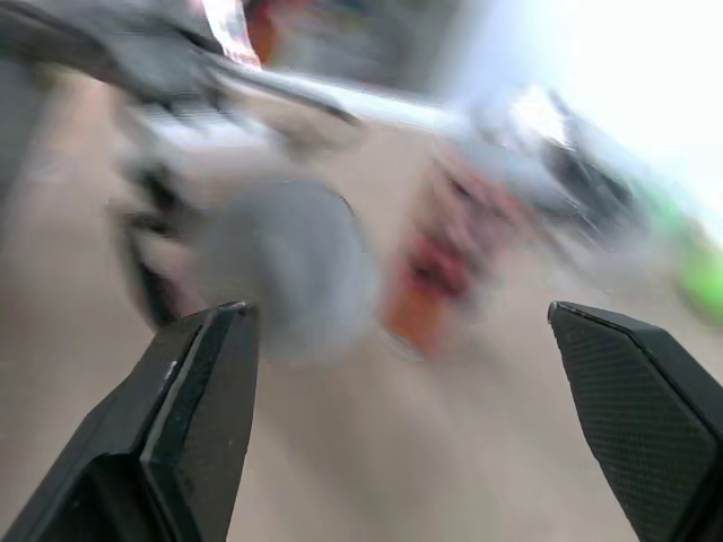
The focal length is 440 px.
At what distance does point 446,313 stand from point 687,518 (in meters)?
0.246

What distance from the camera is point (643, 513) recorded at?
0.070 m

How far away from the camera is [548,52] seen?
81.5 cm

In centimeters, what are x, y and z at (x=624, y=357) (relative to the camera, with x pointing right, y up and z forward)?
(4.5, -1.4, 7.5)

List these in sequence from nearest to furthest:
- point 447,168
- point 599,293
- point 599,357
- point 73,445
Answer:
point 73,445
point 599,357
point 447,168
point 599,293

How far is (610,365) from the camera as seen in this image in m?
0.079

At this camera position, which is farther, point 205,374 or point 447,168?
point 447,168

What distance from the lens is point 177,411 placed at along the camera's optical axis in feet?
0.196

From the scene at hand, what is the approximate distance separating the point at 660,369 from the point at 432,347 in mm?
244

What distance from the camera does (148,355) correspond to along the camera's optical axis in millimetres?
70

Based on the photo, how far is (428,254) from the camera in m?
0.271

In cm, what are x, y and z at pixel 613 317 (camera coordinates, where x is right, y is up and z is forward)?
(4.7, -0.8, 8.3)

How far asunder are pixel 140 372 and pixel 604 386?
0.263 ft

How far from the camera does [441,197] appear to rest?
9.79 inches

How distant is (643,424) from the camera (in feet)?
0.230

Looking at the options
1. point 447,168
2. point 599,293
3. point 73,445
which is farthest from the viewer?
point 599,293

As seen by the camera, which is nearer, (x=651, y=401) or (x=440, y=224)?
(x=651, y=401)

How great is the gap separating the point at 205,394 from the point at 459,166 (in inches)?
7.99

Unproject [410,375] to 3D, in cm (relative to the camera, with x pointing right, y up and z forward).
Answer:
(3.0, -6.5, 28.6)

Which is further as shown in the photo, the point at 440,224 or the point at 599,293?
the point at 599,293

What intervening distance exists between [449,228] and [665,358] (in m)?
0.192

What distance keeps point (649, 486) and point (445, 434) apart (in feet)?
0.648

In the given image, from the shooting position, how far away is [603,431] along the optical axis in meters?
0.082
